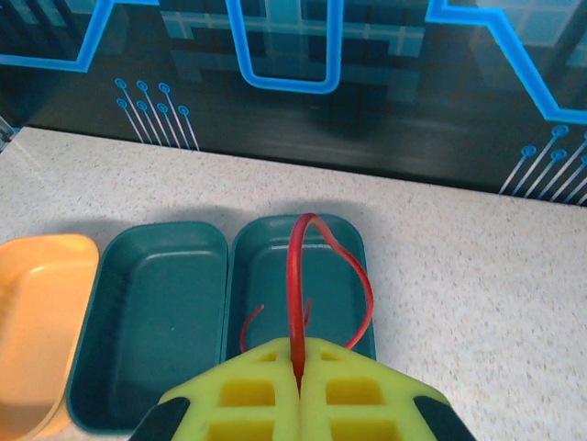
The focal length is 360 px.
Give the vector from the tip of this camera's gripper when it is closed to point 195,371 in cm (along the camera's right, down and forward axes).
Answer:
(-12.2, 14.4, 34.2)

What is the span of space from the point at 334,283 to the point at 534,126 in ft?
1.047

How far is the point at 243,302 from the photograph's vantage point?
1.508ft

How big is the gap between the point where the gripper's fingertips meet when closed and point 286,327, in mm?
377

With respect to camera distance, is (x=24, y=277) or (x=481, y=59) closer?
(x=481, y=59)

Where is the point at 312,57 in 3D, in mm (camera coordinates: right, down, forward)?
(21, -202, 434)

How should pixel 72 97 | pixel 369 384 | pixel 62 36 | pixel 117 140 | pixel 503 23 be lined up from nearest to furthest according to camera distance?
pixel 369 384, pixel 503 23, pixel 62 36, pixel 72 97, pixel 117 140

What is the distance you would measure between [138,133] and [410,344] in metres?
0.557

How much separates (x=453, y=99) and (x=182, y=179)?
0.422 meters

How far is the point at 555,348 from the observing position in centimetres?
42.6

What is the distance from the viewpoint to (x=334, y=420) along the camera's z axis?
57mm

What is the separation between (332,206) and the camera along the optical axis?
1.807ft

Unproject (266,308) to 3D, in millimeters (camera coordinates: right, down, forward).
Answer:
(-37, 110, 471)

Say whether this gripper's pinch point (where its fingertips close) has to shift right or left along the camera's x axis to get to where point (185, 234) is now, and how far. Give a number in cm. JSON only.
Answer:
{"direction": "left", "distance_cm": 15.0}

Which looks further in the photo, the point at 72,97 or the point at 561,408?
the point at 72,97

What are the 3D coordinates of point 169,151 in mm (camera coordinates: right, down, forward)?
(-222, -129, 633)

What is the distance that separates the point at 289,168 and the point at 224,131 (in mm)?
121

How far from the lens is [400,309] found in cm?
46.3

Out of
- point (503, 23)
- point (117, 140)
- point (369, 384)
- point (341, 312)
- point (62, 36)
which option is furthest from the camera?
point (117, 140)

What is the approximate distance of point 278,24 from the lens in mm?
410

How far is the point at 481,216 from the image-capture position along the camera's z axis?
525 millimetres

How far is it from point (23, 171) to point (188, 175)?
12.07 inches

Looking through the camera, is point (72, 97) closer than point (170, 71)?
No

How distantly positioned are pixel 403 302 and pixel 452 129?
23.8cm

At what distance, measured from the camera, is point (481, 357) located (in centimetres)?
42.6

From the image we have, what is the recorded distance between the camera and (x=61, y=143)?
2.172 feet

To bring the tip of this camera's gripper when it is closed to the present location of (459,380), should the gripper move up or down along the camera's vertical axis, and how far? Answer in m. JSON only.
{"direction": "down", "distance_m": 0.148}
